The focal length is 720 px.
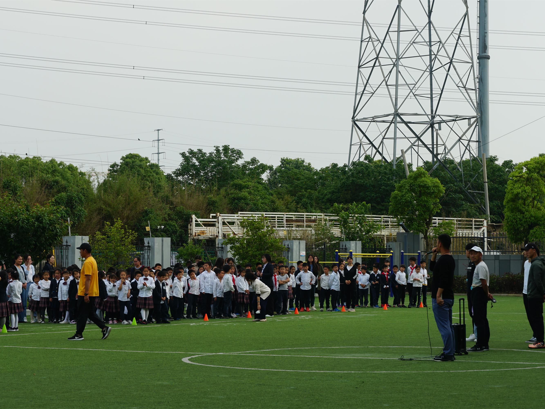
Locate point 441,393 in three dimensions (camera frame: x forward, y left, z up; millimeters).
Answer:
(7466, -1761, -1976)

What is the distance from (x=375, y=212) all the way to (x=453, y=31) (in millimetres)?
14658

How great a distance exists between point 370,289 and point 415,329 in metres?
10.2

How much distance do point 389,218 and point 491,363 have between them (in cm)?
4086

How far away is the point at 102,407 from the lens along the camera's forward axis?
7.05m

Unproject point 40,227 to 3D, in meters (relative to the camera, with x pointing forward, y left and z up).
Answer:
(23.09, 7.43, -0.73)

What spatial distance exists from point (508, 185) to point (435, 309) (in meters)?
26.6

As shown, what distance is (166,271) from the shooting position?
64.4 ft

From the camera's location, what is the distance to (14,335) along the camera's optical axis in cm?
1564

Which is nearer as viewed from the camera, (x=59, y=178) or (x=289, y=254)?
(x=289, y=254)

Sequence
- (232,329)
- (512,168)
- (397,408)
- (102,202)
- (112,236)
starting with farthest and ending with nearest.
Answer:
(512,168) > (102,202) > (112,236) > (232,329) > (397,408)

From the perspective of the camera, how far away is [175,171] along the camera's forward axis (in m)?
66.9

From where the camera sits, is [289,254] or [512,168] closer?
[289,254]

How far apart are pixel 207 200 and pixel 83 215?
1272cm

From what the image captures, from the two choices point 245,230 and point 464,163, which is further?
point 464,163

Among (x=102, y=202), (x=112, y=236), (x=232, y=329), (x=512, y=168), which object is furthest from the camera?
(x=512, y=168)

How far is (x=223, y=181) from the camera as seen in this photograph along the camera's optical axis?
64.8 m

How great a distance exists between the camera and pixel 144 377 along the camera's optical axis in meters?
8.96

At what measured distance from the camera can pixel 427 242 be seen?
4049 cm

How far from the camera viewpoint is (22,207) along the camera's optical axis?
2366 centimetres

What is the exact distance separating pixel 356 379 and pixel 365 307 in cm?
1770

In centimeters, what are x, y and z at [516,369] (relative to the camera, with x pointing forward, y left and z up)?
(918, -313, -211)

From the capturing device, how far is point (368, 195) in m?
54.2
